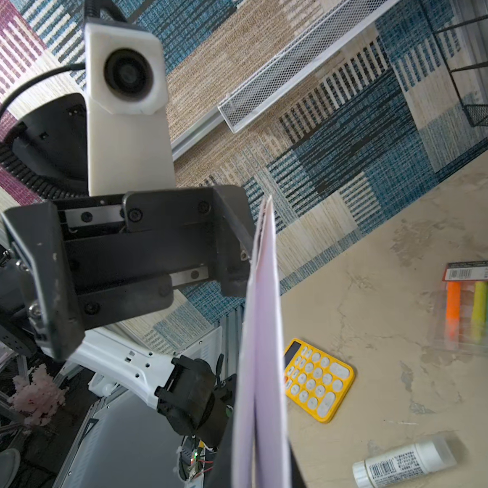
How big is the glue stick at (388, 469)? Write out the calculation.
Physical size ≈ 9.8 cm
Endpoints: (355, 480), (449, 449)
Size in the image = √((449 − 355)² + (480 − 449)²) = 99 px
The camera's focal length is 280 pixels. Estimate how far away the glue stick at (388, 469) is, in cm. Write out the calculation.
Depth = focal length × physical size ÷ size in the image = 280 × 9.8 ÷ 99 = 27.7 cm
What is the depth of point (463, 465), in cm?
27.7
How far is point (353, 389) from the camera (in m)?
0.40
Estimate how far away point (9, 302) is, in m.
0.38
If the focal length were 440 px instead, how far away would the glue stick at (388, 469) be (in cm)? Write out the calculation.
Depth = focal length × physical size ÷ size in the image = 440 × 9.8 ÷ 99 = 43.6 cm
